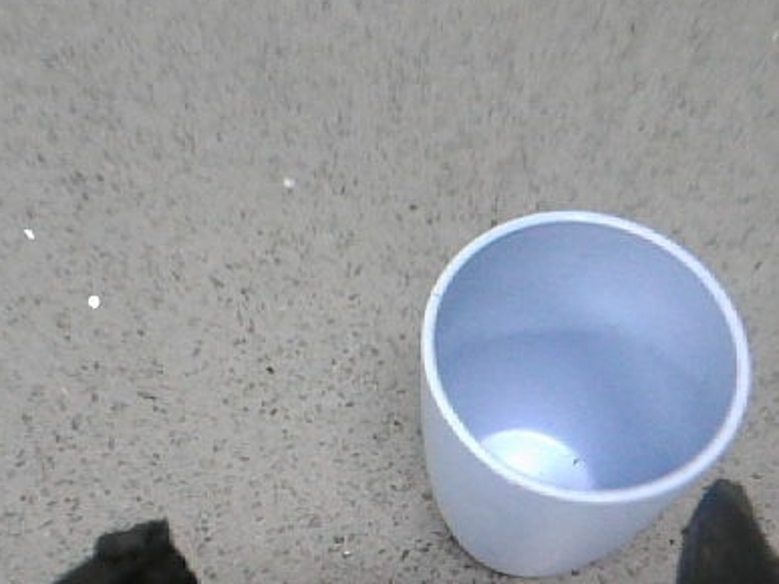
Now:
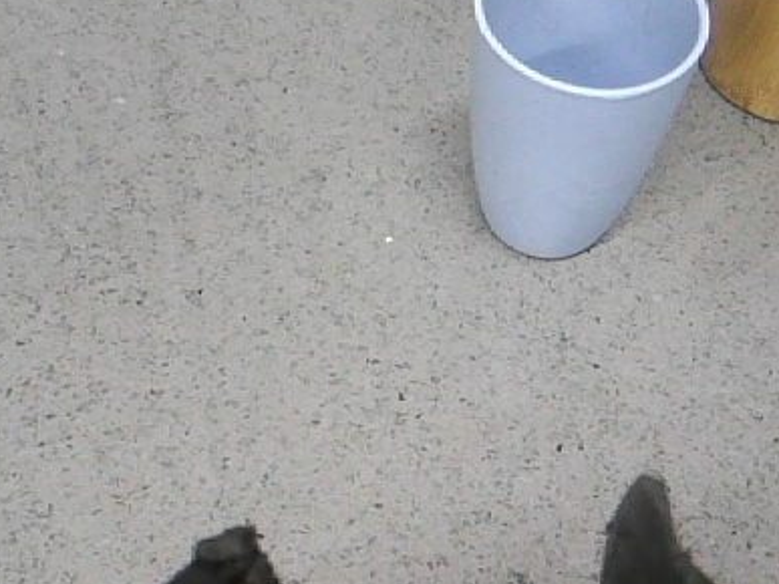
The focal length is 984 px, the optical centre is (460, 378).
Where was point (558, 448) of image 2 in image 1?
out of view
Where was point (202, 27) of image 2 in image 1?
[680, 159]
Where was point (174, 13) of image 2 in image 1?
[652, 134]
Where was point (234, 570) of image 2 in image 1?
on the gripper
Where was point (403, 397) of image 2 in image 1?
out of view
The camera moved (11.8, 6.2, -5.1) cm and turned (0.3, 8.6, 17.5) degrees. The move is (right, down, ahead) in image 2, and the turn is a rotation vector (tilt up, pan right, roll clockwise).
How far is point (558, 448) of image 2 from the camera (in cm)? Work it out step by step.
In image 1: out of view, so can't triangulate
Depth by eye ≈ 36.4 cm
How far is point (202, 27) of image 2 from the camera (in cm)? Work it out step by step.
In image 1: (680, 159)
Lens distortion: small
With the camera's turn undone = (680, 159) rotated by (-0.3, -8.6, -17.5) degrees = (458, 135)
Parallax in x = 458 − 202 = 256 px
Pixels from centre = 458 − 460 = -2 px
Depth = (focal length × move right − pixels from centre × move ahead) ÷ parallax = (984 × 11.8 − (-2) × (-5.1)) ÷ 256 = (11611.2 − 10.2) ÷ 256 = 11601 ÷ 256 = 45.3 cm
